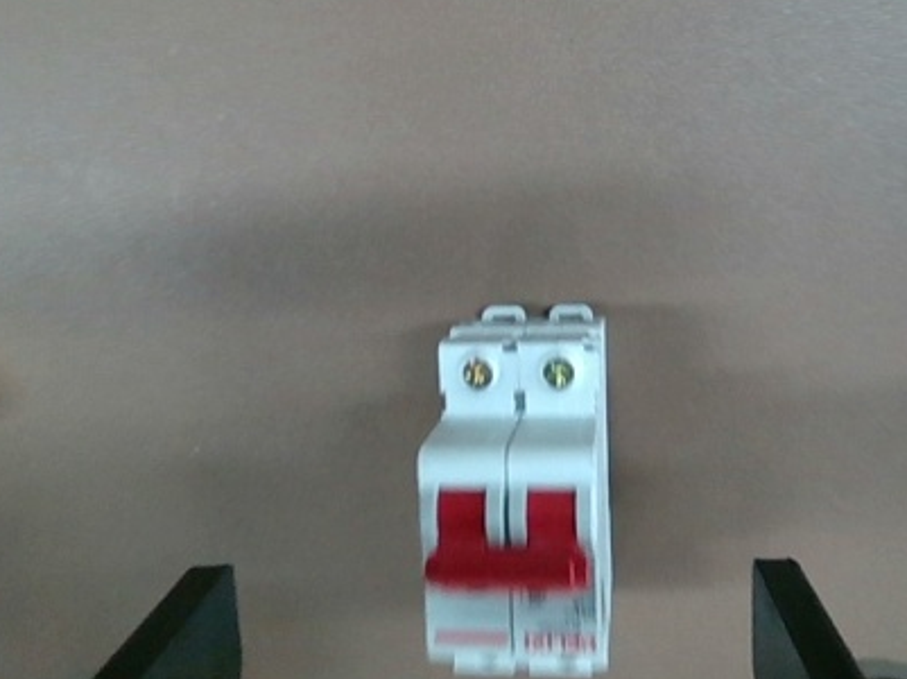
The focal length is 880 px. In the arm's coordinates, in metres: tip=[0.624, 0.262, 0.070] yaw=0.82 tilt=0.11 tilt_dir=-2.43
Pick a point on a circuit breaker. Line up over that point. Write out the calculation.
Circuit breaker: at (519, 517)
Where the gripper would land: (501, 561)
Gap right in the picture: about 0.003 m
Gap up in the picture: about 0.007 m
Picture right, in the arm's axes = (cos(yaw), sin(yaw)) = (cos(0.82), sin(0.82)) = (0.682, 0.731)
Picture up, in the arm's axes = (-sin(yaw), cos(yaw)) = (-0.731, 0.682)
Move = gap right * picture right + gap up * picture up = 0.003 * (0.682, 0.731) + 0.007 * (-0.731, 0.682) = (-0.003, 0.007) m
New position = tip + move = (0.624, 0.262) + (-0.003, 0.007) = (0.621, 0.269) m
Length of the move = sqrt((-0.003)^2 + 0.007^2) = 0.008 m
Already lined up (within 0.02 m)? 0.008 < 0.02, so yes
